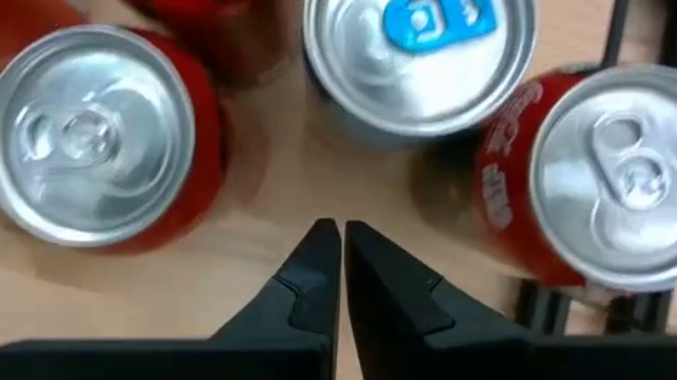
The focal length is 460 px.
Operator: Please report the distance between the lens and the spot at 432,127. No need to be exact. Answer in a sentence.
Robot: The photo places the spot at 432,127 at a depth of 13 centimeters.
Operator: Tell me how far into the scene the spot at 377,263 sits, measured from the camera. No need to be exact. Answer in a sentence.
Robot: The camera is separated from the spot at 377,263 by 8 centimeters.
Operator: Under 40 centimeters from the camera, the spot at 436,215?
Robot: yep
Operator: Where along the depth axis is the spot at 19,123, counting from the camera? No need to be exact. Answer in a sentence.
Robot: Looking through the camera, the spot at 19,123 is about 11 centimeters away.
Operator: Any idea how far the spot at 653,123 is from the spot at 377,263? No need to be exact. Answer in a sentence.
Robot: The distance from the spot at 653,123 to the spot at 377,263 is 8 centimeters.
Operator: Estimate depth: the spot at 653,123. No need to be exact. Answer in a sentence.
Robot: From the lens, the spot at 653,123 is about 12 centimeters away.
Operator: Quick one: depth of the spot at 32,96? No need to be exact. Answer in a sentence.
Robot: Along the camera's viewing axis, the spot at 32,96 is 11 centimeters out.
